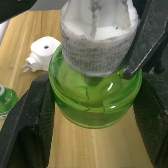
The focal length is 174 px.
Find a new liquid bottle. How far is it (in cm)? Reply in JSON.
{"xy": [94, 98], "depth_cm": 6.7}
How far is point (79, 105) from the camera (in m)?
0.07
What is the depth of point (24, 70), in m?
0.33
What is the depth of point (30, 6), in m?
0.09
